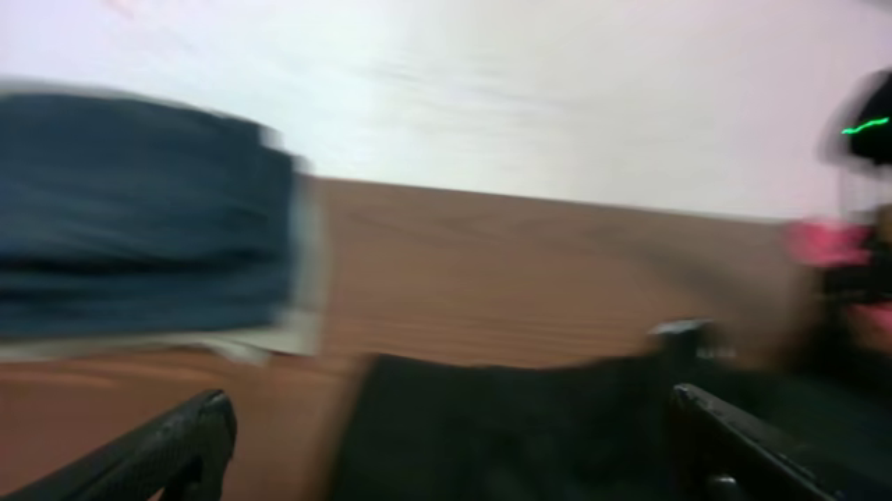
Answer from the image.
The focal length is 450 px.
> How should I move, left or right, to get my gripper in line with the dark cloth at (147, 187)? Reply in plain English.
To line up with the dark cloth at (147, 187), the gripper must shift left.
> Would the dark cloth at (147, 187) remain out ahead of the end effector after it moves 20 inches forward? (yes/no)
no
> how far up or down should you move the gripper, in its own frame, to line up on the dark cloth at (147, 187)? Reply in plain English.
The up/down offset of the dark cloth at (147, 187) from the tool axis, in the end effector's frame, is 1.3 inches down.
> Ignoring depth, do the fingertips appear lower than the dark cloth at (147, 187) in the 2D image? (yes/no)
Yes.
